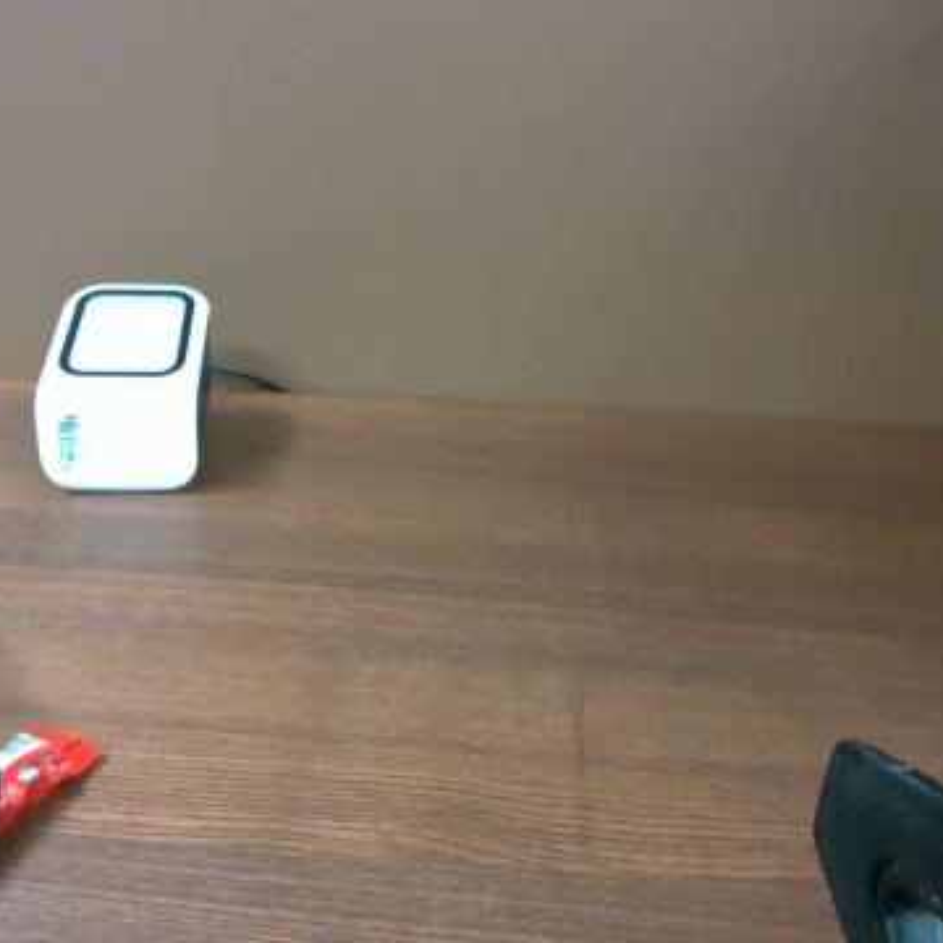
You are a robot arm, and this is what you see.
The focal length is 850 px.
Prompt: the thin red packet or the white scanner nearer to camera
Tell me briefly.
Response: I'd say the thin red packet.

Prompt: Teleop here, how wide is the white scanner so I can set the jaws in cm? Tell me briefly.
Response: About 9 centimeters.

